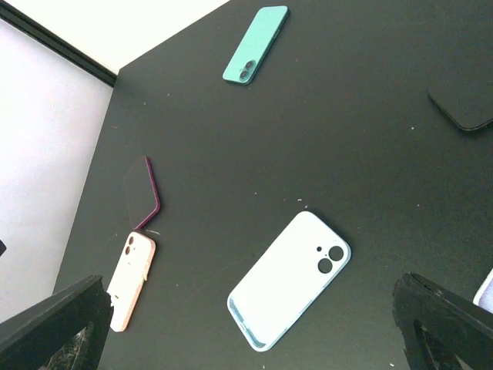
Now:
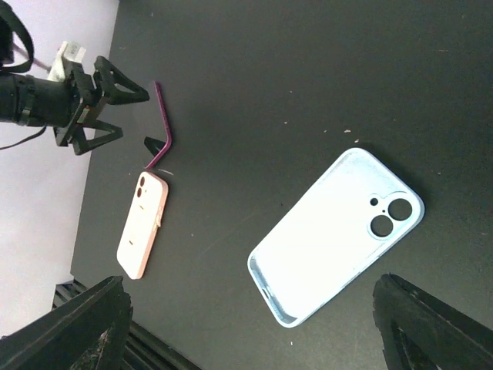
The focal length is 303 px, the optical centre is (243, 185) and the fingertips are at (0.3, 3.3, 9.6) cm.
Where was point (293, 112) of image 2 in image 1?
[261, 186]
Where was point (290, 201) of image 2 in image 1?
[260, 252]
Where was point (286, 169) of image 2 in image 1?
[256, 228]
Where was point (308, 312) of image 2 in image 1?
[276, 337]
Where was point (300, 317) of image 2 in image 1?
[269, 343]
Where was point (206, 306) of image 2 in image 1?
[188, 347]
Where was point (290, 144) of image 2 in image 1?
[259, 209]
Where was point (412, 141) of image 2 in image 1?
[341, 206]
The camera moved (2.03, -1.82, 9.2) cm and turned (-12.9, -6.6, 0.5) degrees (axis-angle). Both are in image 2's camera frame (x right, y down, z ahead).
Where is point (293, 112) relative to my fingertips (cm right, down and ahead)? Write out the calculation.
Match in image 1: (261, 186)
Lens distortion: small
With the camera's turn undone = (261, 186) rotated by (12.9, 6.6, -0.5) degrees = (297, 116)
Parallax in x = 297 - 293 = 4 px, too small to triangulate
Estimated depth ≈ 29.6 cm
Right of the camera = (x - centre x) × depth / focal length = (293 - 243) × 29.6 / 303 = 4.9 cm
Down from the camera = (y - centre y) × depth / focal length = (112 - 185) × 29.6 / 303 = -7.1 cm
From the fingertips = (right, down, depth) - fingertips = (4.9, -7.1, 29.6) - (0.3, 3.3, 9.6) = (4.6, -10.4, 20.0) cm
Would the fingertips close on that exact spot? no
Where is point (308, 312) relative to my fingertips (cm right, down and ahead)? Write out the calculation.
Match in image 1: (276, 337)
Lens distortion: small
With the camera's turn undone = (276, 337) rotated by (12.9, 6.6, -0.5) degrees = (309, 261)
Parallax in y = 261 - 312 = -51 px
Pixels from centre = 261 - 185 = 76 px
Depth = (focal length × move down - pixels from centre × move ahead) / parallax = (303 × (-1.82) - 76 × 9.2) / (-51) = (-551.46 - 699.2) / (-51) = -1250.66 / (-51) = 24.5 cm
Right of the camera = (x - centre x) × depth / focal length = (308 - 243) × 24.5 / 303 = 5.3 cm
Down from the camera = (y - centre y) × depth / focal length = (312 - 185) × 24.5 / 303 = 10.3 cm
From the fingertips = (right, down, depth) - fingertips = (5.3, 10.3, 24.5) - (0.3, 3.3, 9.6) = (5.0, 7.0, 14.9) cm
Would the fingertips close on that exact spot? no
